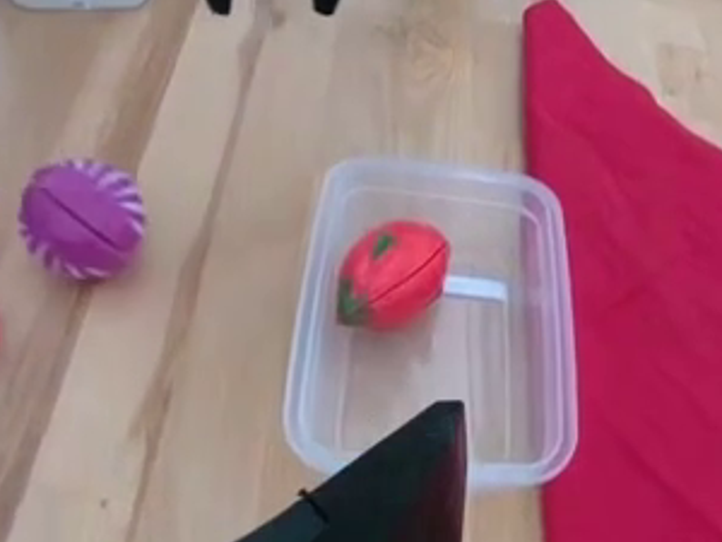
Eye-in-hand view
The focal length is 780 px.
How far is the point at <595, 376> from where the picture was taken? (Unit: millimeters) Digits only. 389
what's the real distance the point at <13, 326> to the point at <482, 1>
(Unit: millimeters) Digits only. 393
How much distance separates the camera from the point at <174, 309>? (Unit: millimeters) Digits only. 410
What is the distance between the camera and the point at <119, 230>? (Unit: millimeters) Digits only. 398
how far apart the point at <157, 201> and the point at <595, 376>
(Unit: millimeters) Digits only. 254
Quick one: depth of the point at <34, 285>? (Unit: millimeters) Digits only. 417
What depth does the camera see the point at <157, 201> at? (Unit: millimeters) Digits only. 453
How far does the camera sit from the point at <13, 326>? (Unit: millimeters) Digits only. 402
